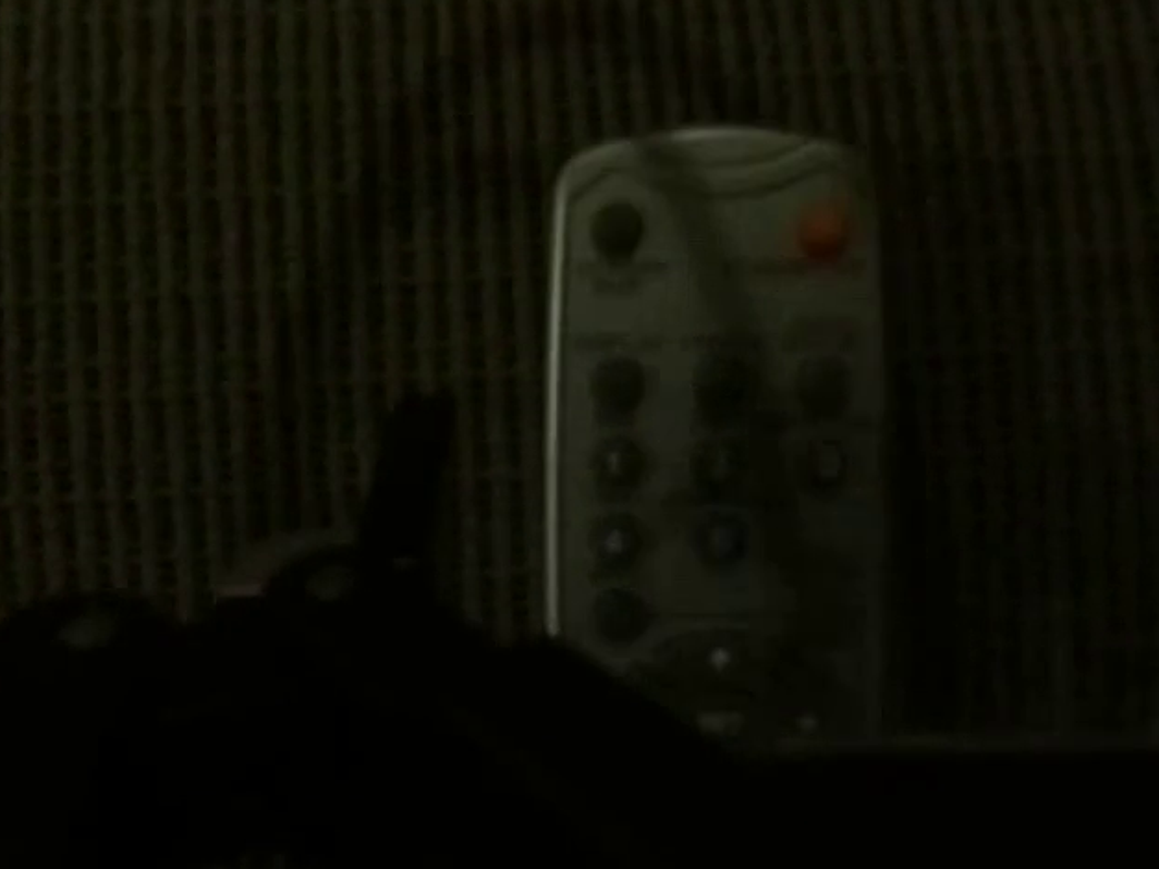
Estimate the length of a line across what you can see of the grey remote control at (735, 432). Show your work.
Real size ~ 4.8 cm
Edges: (544, 432), (884, 432)
Size in the image = 884 - 544 = 340 px
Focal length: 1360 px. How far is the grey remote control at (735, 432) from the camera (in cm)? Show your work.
Depth = focal length * real size / size in the image = 1360 * 4.8 / 340 = 19.2 cm
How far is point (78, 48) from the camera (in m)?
0.211
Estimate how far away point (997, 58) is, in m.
0.209
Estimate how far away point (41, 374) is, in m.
0.204
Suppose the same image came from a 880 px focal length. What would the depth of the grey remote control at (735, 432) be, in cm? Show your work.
Depth = focal length * real size / size in the image = 880 * 4.8 / 340 = 12.4 cm
